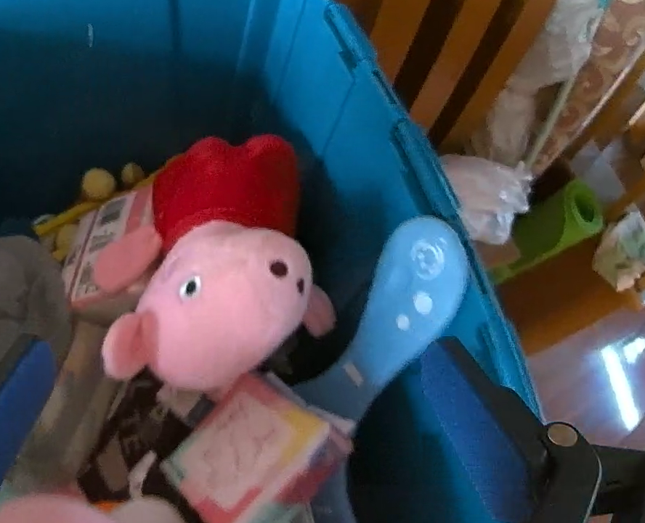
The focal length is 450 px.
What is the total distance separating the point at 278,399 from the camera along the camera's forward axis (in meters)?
0.23

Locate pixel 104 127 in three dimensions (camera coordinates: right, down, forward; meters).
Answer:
(-0.198, -0.122, 0.363)

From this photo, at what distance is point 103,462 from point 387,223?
0.717 feet

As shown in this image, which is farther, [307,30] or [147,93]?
[147,93]

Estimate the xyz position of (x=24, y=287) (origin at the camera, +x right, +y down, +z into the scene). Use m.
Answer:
(-0.177, 0.021, 0.228)

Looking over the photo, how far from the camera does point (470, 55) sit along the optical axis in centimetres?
65.8

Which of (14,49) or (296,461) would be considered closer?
(296,461)

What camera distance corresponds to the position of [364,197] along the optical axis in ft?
0.87

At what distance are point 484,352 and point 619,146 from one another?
1.39m

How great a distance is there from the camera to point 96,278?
250 millimetres

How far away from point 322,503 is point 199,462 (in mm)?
83

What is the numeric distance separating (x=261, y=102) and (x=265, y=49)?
0.05 meters

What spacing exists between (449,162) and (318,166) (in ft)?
1.94

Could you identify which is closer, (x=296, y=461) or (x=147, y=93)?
(x=296, y=461)

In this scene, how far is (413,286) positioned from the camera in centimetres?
21.2

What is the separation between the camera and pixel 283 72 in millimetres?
347

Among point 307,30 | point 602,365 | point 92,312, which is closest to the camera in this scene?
point 92,312

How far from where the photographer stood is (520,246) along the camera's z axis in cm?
117.9

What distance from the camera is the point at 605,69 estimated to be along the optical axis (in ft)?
2.35

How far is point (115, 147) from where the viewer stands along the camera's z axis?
38.7cm

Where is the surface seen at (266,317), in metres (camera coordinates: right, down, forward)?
(-0.023, 0.024, 0.189)

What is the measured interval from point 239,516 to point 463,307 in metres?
0.14

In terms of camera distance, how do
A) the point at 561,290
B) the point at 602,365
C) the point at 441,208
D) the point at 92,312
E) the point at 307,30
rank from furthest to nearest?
the point at 602,365
the point at 561,290
the point at 307,30
the point at 92,312
the point at 441,208
